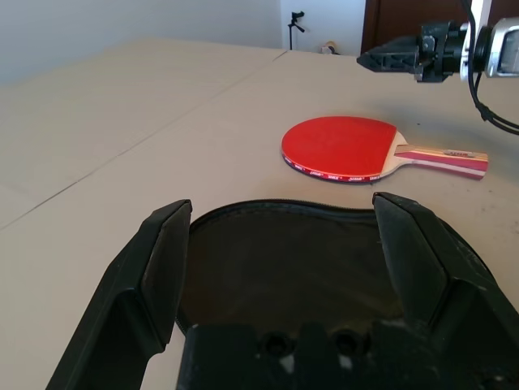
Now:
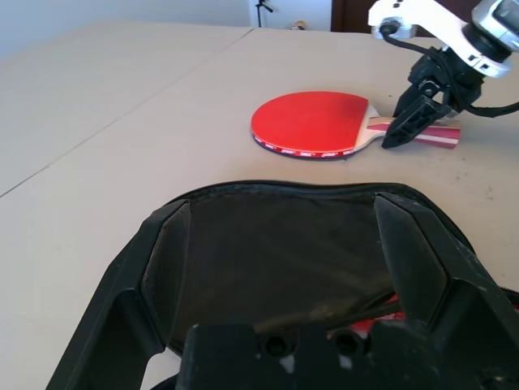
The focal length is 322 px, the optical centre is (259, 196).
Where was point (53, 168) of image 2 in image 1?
[97, 176]
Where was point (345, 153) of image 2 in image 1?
[371, 178]
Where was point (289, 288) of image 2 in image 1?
[313, 306]
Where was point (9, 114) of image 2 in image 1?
[59, 123]
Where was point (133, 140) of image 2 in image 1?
[170, 154]
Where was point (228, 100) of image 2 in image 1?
[260, 120]
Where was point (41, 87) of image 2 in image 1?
[88, 99]
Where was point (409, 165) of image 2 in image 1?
[435, 194]
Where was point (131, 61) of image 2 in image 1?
[170, 78]
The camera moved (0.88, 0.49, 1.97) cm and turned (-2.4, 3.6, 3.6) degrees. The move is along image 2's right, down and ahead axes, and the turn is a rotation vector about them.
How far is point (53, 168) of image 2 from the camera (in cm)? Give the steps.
Same point in image 1: (97, 176)
Lens distortion: small
Corrected for the turn = (97, 176) rotated by (2.4, -3.6, -3.6) degrees = (69, 173)
Shift in x = 69 − 53 = 16 px
Pixels from centre = 69 − 259 = -190 px
Depth = (focal length × move right − pixels from centre × move ahead) ÷ shift = (322 × 0.88 − (-190) × 1.97) ÷ 16 = (283.36 − (-374.3)) ÷ 16 = 657.66 ÷ 16 = 41.1 cm
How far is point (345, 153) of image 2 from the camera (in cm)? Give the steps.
Same point in image 1: (371, 178)
Lens distortion: small
Corrected for the turn = (371, 178) rotated by (2.4, -3.6, -3.6) degrees = (347, 159)
Shift in y = 159 − 153 = 6 px, too small to triangulate
Estimated depth ≈ 36.7 cm
